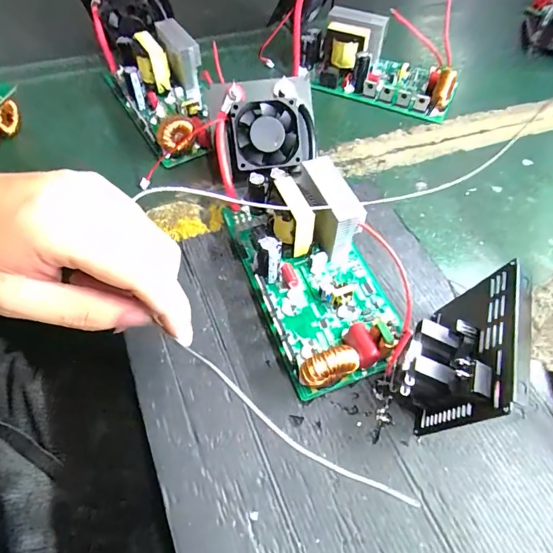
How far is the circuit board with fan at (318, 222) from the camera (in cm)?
34.3
